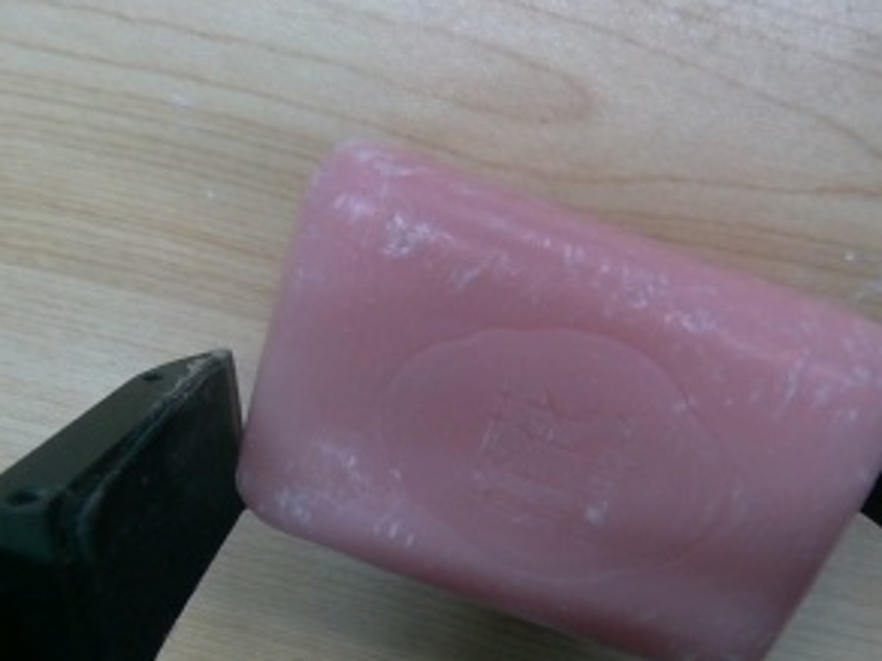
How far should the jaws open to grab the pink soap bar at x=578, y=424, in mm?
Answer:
46 millimetres
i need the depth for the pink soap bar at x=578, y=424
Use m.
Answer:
0.070 metres
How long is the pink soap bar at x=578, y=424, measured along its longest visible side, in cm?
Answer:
6.7 centimetres
